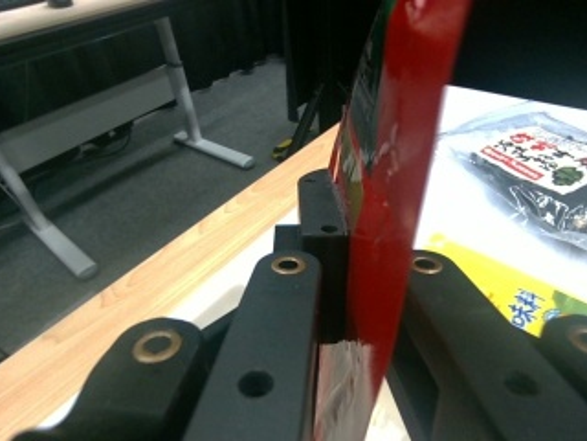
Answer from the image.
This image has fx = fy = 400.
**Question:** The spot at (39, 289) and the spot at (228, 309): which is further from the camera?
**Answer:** spot at (39, 289)

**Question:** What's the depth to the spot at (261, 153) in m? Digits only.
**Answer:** 1.87

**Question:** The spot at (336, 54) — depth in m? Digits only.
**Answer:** 1.46

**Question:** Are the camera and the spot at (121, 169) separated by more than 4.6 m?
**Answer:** No

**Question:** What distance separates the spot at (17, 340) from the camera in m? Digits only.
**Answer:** 1.17

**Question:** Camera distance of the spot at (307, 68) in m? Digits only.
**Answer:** 1.56

